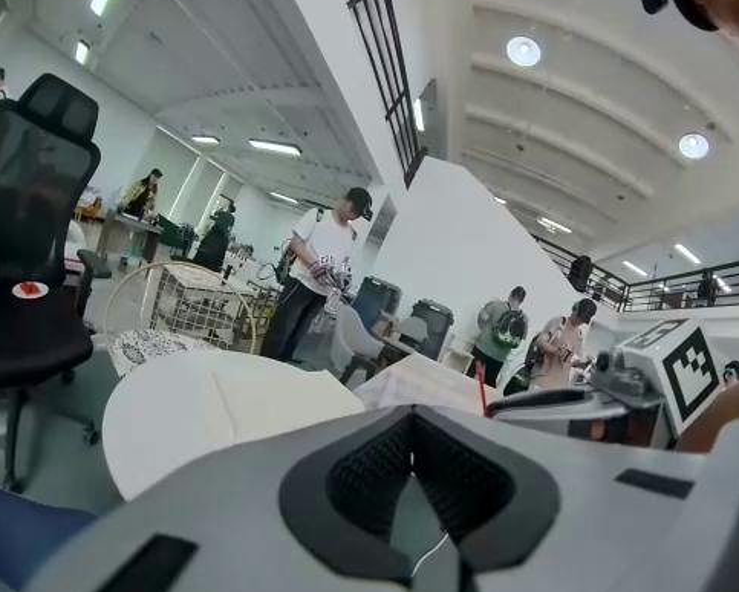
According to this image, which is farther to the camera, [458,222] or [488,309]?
[458,222]

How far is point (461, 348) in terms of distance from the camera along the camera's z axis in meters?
3.250

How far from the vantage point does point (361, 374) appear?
1073 millimetres

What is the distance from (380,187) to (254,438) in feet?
11.517

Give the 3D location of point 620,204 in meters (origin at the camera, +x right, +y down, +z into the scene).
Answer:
(6.740, -2.597, 3.847)

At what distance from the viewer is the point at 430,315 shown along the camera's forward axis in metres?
3.075

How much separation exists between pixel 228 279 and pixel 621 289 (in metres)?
7.906

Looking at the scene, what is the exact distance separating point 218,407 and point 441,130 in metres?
6.218

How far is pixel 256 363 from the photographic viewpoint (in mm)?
568

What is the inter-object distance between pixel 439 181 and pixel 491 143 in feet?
10.317

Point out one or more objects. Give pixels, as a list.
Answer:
- table [182, 418]

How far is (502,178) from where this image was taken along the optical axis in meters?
5.940

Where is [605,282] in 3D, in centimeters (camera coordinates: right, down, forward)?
(599.6, -35.4, 411.1)

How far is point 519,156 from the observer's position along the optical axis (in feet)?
16.170

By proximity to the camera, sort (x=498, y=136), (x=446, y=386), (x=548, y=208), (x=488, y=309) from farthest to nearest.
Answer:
(x=548, y=208) → (x=498, y=136) → (x=488, y=309) → (x=446, y=386)

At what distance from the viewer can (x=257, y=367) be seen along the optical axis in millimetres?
554

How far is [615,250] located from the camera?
468.1 cm

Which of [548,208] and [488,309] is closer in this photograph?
[488,309]
